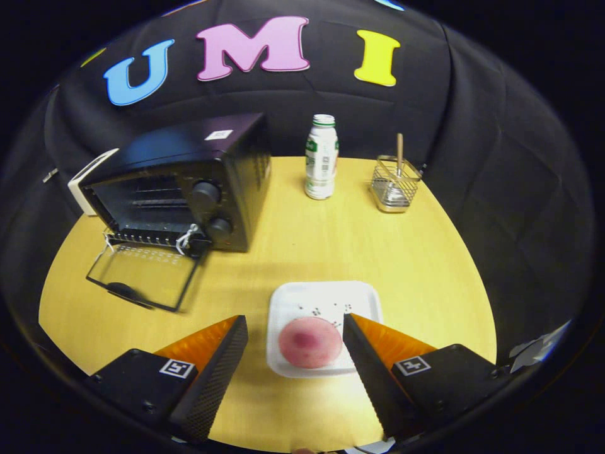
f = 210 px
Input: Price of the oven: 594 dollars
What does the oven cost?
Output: The oven costs 594 dollars.
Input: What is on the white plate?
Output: A round pink item is on the white plate.
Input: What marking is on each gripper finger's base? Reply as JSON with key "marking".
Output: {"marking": "black and white square marker"}
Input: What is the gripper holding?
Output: The gripper is open and doesn't appear to be holding anything.
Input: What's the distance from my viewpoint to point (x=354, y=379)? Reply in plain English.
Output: Point (x=354, y=379) sits about 18.4 centimeters away.
